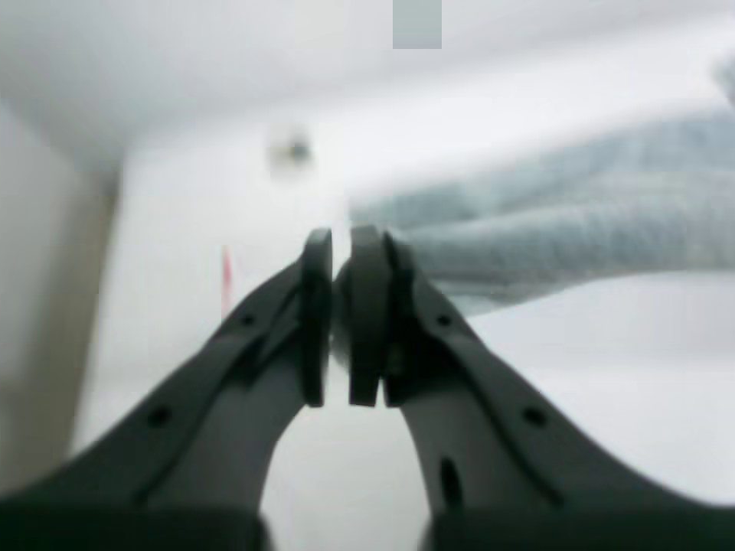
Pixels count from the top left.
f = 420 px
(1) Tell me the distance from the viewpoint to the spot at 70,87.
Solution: 55.6 centimetres
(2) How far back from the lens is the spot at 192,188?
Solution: 53.4 centimetres
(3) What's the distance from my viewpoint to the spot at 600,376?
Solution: 34.0 centimetres
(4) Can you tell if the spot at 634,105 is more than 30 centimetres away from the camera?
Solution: yes
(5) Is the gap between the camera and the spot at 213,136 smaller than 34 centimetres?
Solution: no
